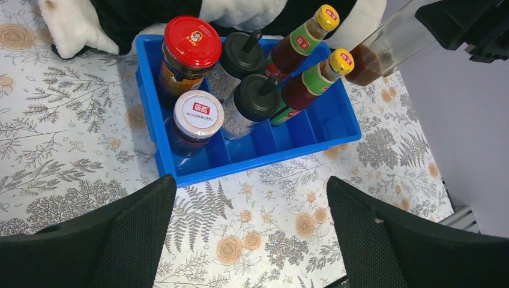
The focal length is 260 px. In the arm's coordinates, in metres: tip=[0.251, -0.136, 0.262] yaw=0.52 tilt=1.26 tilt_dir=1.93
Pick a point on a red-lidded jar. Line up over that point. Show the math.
Red-lidded jar: at (191, 43)
Spot straight below the gripper: (172, 214)
Offset right in the image: about -0.024 m, ignoring height (the point only appears right of the landing spot because of the viewpoint)
Offset up in the image: about 0.173 m
Image right, in the arm's axes = (cos(yaw), sin(yaw)) = (cos(0.52), sin(0.52)) = (0.868, 0.497)
Image up, in the arm's axes = (-sin(yaw), cos(yaw)) = (-0.497, 0.868)
Move = offset right * image right + offset up * image up = -0.024 * (0.868, 0.497) + 0.173 * (-0.497, 0.868) = (-0.107, 0.138) m
Target = tip + move = (0.251, -0.136) + (-0.107, 0.138) = (0.144, 0.002) m
Length of the move = sqrt((-0.107)^2 + 0.138^2) = 0.175 m
Lined up to begin with (within 0.02 m)? 0.175 >= 0.02, so no
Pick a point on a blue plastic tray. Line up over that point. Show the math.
Blue plastic tray: at (322, 128)
Spot straight below the gripper: (172, 214)
Offset right in the image: about 0.278 m
Offset up in the image: about 0.182 m
Image right, in the arm's axes = (cos(yaw), sin(yaw)) = (cos(0.52), sin(0.52)) = (0.868, 0.497)
Image up, in the arm's axes = (-sin(yaw), cos(yaw)) = (-0.497, 0.868)
Move = offset right * image right + offset up * image up = 0.278 * (0.868, 0.497) + 0.182 * (-0.497, 0.868) = (0.151, 0.296) m
Target = tip + move = (0.251, -0.136) + (0.151, 0.296) = (0.402, 0.160) m
Length of the move = sqrt(0.151^2 + 0.296^2) = 0.332 m
Lined up to begin with (within 0.02 m)? 0.332 >= 0.02, so no
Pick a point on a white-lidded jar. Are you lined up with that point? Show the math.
White-lidded jar: at (195, 124)
Spot straight below the gripper: (172, 214)
Offset right in the image: about -0.002 m
Offset up in the image: about 0.096 m
Image right, in the arm's axes = (cos(yaw), sin(yaw)) = (cos(0.52), sin(0.52)) = (0.868, 0.497)
Image up, in the arm's axes = (-sin(yaw), cos(yaw)) = (-0.497, 0.868)
Move = offset right * image right + offset up * image up = -0.002 * (0.868, 0.497) + 0.096 * (-0.497, 0.868) = (-0.049, 0.082) m
Target = tip + move = (0.251, -0.136) + (-0.049, 0.082) = (0.202, -0.054) m
Length of the move = sqrt((-0.049)^2 + 0.082^2) = 0.096 m
Lined up (within 0.02 m)? 0.096 >= 0.02, so no
